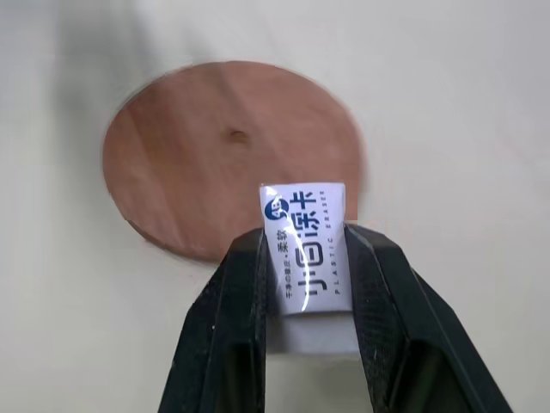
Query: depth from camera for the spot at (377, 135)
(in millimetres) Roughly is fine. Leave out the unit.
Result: 211
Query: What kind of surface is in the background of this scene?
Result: A plain, off-white surface
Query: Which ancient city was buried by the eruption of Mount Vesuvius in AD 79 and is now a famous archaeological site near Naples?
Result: The city was Pompeii.
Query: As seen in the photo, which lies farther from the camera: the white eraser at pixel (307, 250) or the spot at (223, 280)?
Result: white eraser at pixel (307, 250)
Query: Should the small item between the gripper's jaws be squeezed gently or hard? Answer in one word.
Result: Gently
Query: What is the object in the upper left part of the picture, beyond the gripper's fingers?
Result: It is a flat, round, reddish-brown disc that looks like wood.
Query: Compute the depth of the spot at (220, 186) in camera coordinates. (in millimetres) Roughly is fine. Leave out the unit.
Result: 172
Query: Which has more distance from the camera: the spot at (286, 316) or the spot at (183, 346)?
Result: spot at (286, 316)
